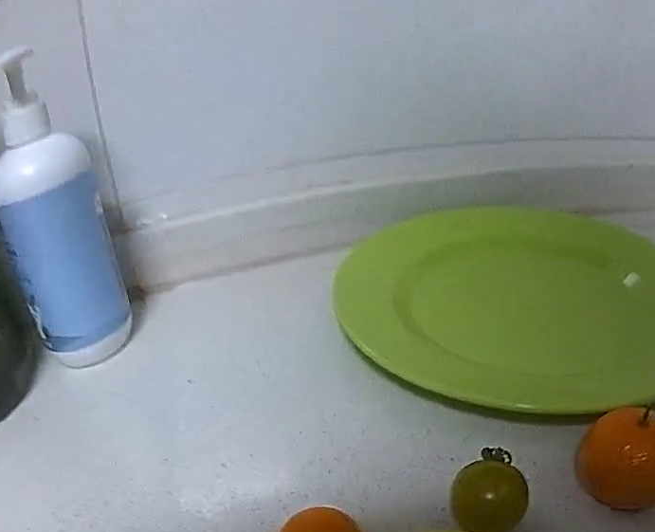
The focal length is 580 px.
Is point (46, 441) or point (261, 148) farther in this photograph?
point (261, 148)

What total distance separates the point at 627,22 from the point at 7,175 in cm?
43.5

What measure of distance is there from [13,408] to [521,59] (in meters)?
0.407

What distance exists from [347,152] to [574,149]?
18.2 cm

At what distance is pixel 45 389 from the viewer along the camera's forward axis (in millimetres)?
317

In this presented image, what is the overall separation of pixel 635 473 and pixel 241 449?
167 mm

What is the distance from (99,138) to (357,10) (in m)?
0.184

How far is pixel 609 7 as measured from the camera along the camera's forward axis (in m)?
0.388

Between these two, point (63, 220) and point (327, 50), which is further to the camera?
point (327, 50)

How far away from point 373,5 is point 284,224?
16.3 centimetres

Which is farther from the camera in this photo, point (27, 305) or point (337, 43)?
point (337, 43)

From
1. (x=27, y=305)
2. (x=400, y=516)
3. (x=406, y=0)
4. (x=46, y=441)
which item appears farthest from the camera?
(x=406, y=0)

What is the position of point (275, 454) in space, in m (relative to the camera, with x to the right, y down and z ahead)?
(-0.024, 0.081, 0.245)

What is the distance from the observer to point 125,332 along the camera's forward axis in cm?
34.1

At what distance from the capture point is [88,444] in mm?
267

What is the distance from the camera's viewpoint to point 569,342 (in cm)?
28.5

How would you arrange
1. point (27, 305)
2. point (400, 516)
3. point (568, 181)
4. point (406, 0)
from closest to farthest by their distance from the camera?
point (400, 516) → point (27, 305) → point (406, 0) → point (568, 181)

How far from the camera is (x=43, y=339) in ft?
1.057

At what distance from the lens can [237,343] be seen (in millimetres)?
328

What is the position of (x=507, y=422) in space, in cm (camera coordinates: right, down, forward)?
(8.0, 6.8, 24.4)

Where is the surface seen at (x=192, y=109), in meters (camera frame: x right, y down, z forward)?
(-0.090, -0.107, 0.373)

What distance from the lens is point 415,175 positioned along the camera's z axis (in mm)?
416

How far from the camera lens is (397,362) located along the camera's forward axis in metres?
0.260
